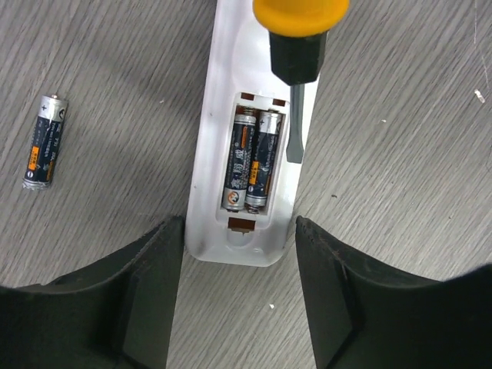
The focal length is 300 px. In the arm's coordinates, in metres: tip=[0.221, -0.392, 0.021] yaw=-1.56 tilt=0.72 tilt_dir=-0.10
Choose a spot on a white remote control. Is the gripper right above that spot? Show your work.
White remote control: at (207, 115)
Where the gripper would land: (239, 223)
Gap right in the image: about -0.015 m
Gap up in the image: about 0.051 m
Image right, in the arm's axes = (cos(yaw), sin(yaw)) = (cos(-1.56), sin(-1.56)) = (0.011, -1.000)
Image up, in the arm's axes = (-sin(yaw), cos(yaw)) = (1.000, 0.011)
Move = gap right * image right + gap up * image up = -0.015 * (0.011, -1.000) + 0.051 * (1.000, 0.011) = (0.051, 0.016) m
Goal = tip + move = (0.221, -0.392) + (0.051, 0.016) = (0.272, -0.376) m
Length of the move = sqrt(0.051^2 + 0.016^2) = 0.053 m
Lined up (within 0.02 m)? 0.053 >= 0.02, so no
